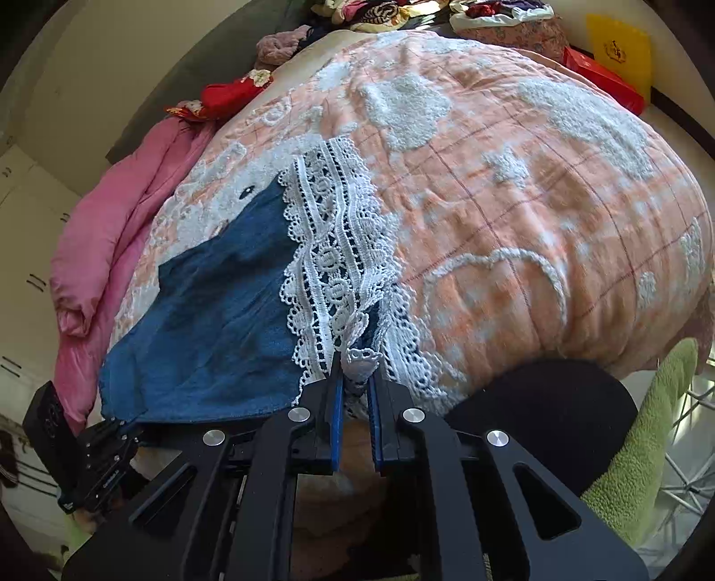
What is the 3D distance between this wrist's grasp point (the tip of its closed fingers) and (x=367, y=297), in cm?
3.8

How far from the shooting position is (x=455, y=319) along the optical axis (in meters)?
0.139

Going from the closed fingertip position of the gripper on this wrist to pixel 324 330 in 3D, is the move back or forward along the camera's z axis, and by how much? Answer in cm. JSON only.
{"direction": "forward", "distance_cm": 2.7}

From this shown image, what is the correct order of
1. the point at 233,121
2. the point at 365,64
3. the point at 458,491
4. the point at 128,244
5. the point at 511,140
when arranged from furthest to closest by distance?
the point at 233,121, the point at 128,244, the point at 365,64, the point at 511,140, the point at 458,491

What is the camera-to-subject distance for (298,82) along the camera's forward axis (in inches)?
23.09

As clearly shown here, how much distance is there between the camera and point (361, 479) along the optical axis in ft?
0.544

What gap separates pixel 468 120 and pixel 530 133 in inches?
2.15

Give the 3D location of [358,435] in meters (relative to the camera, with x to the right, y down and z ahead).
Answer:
(0.002, 0.087, 0.153)

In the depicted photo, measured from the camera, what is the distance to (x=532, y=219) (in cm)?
13.0

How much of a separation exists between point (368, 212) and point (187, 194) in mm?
572

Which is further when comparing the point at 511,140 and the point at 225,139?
the point at 225,139

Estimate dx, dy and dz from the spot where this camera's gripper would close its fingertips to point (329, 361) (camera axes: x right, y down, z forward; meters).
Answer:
(-0.015, 0.001, 0.020)

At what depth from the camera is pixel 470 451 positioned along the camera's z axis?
0.216ft

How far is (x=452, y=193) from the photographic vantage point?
161mm

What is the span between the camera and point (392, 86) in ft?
0.833

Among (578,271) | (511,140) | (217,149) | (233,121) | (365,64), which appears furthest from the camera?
(233,121)

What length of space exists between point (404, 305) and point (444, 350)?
0.034 meters

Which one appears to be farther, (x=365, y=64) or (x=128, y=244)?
(x=128, y=244)

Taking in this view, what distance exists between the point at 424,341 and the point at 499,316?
0.043 meters

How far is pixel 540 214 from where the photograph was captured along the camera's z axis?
0.128 m

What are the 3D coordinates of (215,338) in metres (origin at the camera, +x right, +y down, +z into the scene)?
(-0.124, 0.040, 0.220)

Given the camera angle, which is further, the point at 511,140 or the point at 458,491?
the point at 511,140

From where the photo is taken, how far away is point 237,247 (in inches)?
8.29

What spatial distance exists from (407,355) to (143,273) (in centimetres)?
59.0

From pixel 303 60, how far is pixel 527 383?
4.180ft

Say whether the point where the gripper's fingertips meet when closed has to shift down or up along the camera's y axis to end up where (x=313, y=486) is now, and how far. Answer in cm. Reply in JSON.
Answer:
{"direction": "down", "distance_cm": 12.1}

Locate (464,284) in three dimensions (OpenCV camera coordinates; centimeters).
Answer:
(5.9, -0.5, 14.1)
